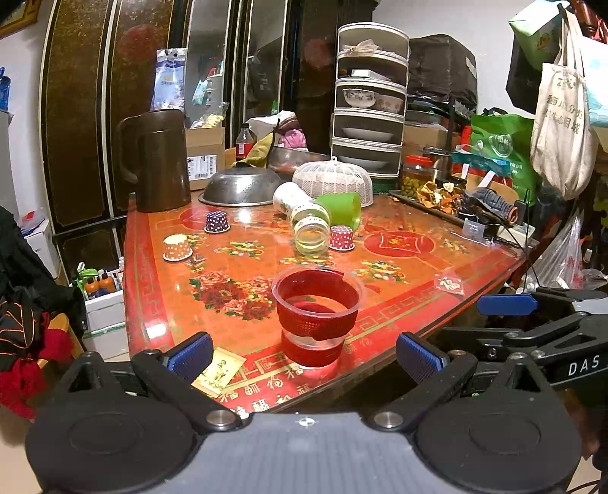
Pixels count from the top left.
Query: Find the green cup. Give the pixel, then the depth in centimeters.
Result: (x=339, y=209), 52 centimeters
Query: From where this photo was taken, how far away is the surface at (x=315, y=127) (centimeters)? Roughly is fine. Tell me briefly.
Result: I'd estimate 153 centimeters.
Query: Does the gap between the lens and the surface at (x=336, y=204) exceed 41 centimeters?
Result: Yes
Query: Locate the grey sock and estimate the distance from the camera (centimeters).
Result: I can't see the grey sock here.
